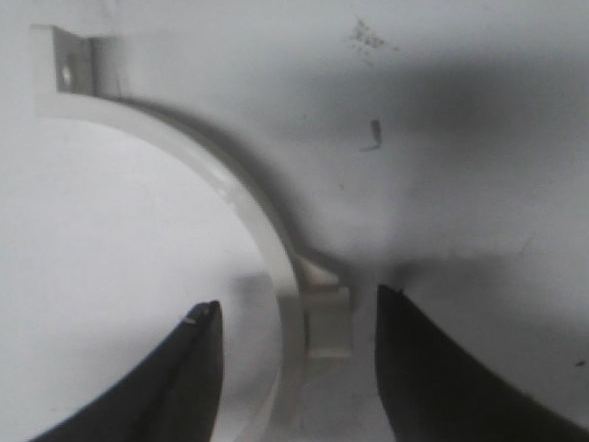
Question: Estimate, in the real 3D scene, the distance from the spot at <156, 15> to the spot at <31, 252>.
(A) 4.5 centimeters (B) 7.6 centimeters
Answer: (B)

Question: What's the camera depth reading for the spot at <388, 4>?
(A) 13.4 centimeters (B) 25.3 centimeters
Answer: (A)

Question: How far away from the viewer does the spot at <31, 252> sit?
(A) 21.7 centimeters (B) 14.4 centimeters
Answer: (B)

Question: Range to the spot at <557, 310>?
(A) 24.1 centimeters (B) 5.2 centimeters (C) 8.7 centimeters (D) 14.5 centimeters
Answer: (D)

